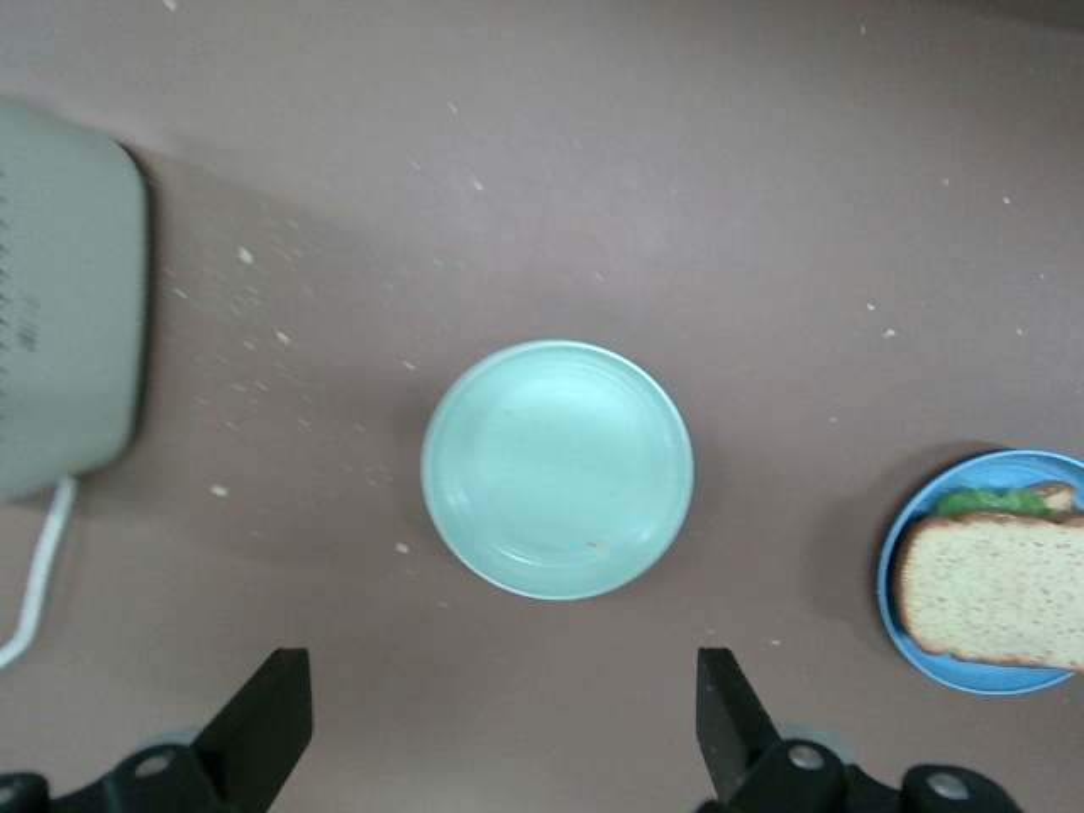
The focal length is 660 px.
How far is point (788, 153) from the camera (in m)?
0.466
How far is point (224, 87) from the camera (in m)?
0.465
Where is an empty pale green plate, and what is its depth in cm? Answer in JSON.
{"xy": [556, 470], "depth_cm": 50.6}
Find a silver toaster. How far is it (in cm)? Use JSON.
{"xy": [60, 322], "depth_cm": 39.8}
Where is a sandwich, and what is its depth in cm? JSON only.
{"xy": [1000, 585], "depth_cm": 47.7}
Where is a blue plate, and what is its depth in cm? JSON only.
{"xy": [974, 674], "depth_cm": 52.2}
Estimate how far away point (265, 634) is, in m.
0.541
